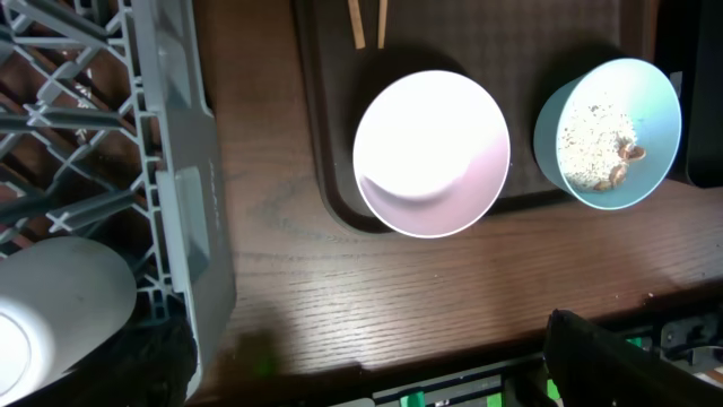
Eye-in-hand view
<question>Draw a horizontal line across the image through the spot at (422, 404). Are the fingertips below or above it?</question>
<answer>above</answer>
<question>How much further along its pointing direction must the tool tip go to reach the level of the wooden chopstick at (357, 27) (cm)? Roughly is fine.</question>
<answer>24 centimeters</answer>
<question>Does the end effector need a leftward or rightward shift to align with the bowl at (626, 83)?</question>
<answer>right</answer>
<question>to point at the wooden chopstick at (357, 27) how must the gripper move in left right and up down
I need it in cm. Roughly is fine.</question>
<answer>left: 0 centimeters; up: 7 centimeters</answer>
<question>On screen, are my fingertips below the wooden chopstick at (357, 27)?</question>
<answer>yes</answer>
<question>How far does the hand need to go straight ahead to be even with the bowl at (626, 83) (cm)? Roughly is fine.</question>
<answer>25 centimeters</answer>
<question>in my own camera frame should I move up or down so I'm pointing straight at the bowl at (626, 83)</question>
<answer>up</answer>
